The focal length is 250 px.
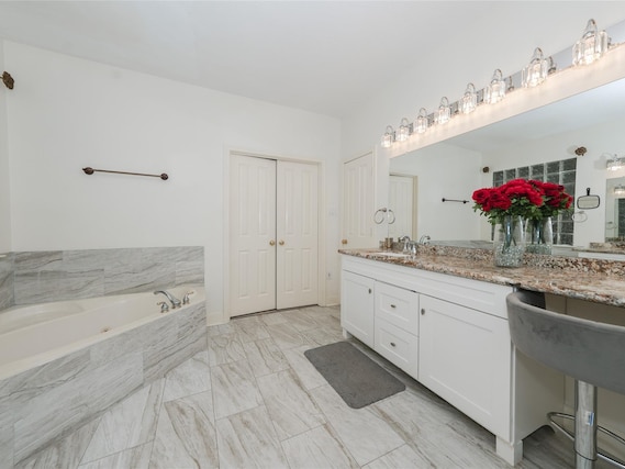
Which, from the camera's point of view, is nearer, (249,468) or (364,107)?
(249,468)

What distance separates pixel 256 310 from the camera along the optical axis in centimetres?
307

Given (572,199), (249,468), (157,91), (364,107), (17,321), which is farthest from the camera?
(364,107)

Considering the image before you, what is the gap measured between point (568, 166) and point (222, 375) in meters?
2.53

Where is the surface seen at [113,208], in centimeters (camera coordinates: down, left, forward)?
(-25, 186, 233)

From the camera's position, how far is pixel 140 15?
1.75 metres

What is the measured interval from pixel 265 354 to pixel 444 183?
81.2 inches

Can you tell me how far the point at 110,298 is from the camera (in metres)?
2.20

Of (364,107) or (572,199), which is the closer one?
(572,199)

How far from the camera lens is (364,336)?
204 centimetres

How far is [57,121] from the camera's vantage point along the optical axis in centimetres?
212

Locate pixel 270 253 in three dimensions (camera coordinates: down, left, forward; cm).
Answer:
(24, 53, 313)

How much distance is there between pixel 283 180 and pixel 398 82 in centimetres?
163

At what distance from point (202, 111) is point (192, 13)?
102 centimetres

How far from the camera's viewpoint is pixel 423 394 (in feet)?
5.14

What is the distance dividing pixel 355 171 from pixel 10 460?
3.25m

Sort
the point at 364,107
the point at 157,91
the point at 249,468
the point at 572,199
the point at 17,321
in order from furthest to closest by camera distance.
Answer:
the point at 364,107 > the point at 157,91 > the point at 17,321 > the point at 572,199 > the point at 249,468

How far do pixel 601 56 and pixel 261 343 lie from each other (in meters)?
2.85

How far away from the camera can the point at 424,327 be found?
1.47 meters

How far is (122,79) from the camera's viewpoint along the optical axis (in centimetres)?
234

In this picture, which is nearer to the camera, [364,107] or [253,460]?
[253,460]

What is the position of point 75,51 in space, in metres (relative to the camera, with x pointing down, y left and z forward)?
(-1.54, 1.99, 2.10)

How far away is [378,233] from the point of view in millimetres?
2739
